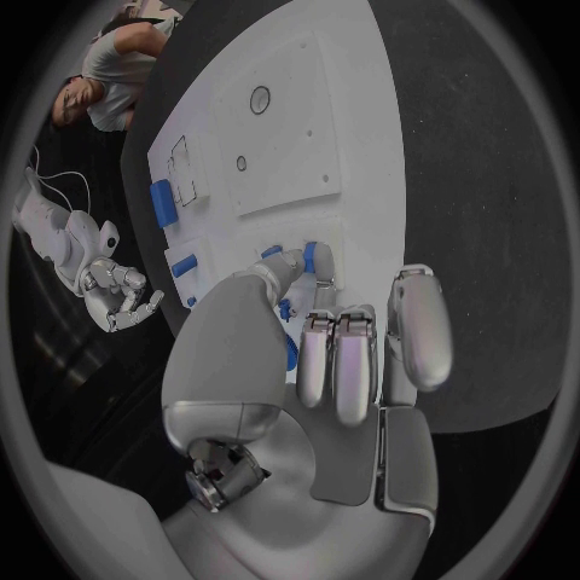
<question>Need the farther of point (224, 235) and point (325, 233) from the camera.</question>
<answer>It's point (224, 235).</answer>
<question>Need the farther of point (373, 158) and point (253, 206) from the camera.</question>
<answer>It's point (253, 206).</answer>
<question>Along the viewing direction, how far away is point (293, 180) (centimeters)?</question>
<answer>Depth: 12.2 cm.</answer>
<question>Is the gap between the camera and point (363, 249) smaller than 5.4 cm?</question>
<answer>No</answer>
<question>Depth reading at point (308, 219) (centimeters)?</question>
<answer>It's roughly 13.4 cm from the lens.</answer>
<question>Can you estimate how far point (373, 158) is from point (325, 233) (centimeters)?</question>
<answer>The distance is about 6.0 cm.</answer>
